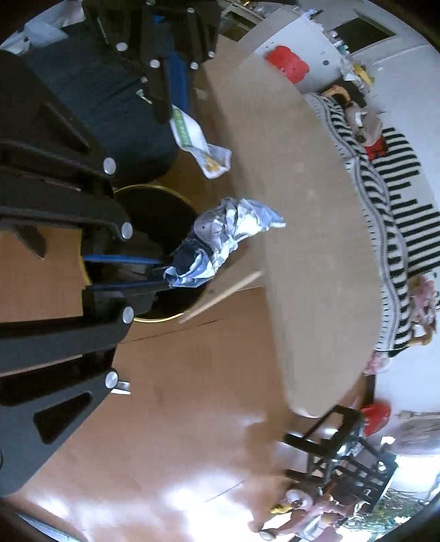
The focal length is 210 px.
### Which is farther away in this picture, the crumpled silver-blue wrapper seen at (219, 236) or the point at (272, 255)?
the point at (272, 255)

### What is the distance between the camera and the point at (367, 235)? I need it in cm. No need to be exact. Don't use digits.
fifty centimetres

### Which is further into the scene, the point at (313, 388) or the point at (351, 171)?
the point at (351, 171)

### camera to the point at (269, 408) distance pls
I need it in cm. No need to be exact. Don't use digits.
seventy-four centimetres

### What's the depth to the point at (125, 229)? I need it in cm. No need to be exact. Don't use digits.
seven centimetres

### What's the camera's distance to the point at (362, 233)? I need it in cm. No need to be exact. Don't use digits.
forty-six centimetres

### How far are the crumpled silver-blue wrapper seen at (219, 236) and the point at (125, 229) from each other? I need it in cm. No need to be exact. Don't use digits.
six centimetres

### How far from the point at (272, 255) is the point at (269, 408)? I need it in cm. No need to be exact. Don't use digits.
eighty-one centimetres

